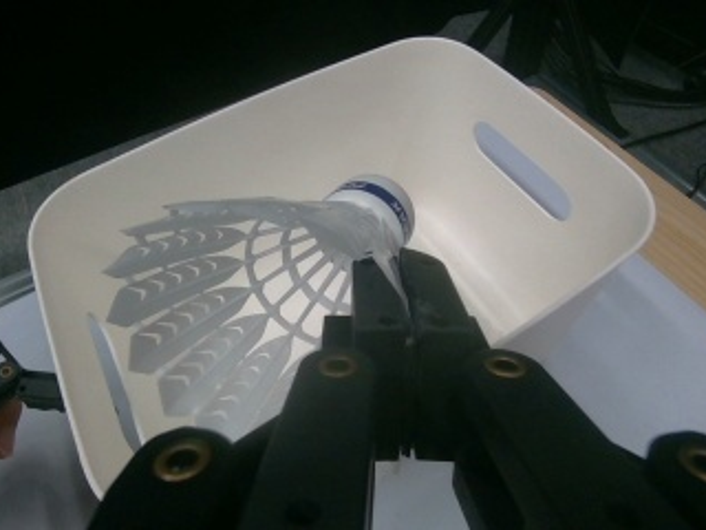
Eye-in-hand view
* **the surface at (151, 405) compared to the surface at (662, 115), nearer:** the surface at (151, 405)
* **the surface at (413, 425) camera depth:** 8.1 cm
* **more remote of the surface at (437, 146) and the surface at (73, 221):** the surface at (437, 146)
* **closer: the surface at (142, 462) or the open bin near (451, 100):** the surface at (142, 462)
* **the surface at (685, 449) depth value:** 5.7 cm
* **point-to-point distance the surface at (142, 462)–the open bin near (451, 100):** 29.8 cm
